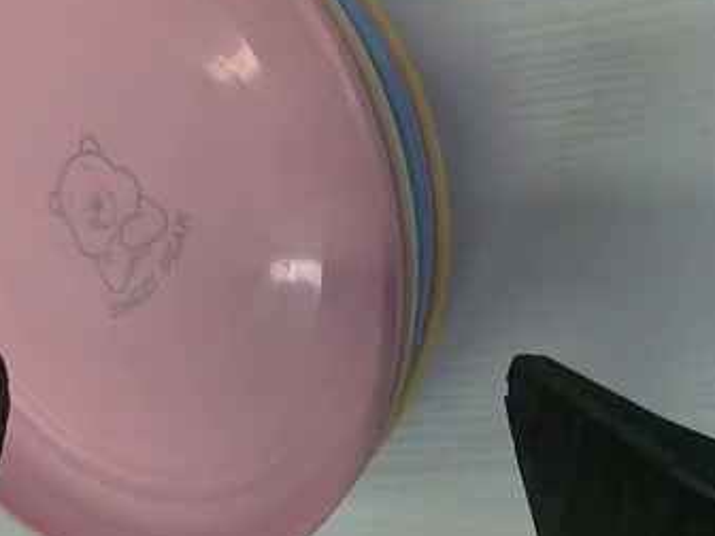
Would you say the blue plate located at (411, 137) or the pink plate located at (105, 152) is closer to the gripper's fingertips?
the blue plate

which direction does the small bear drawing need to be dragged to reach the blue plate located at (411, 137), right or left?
right

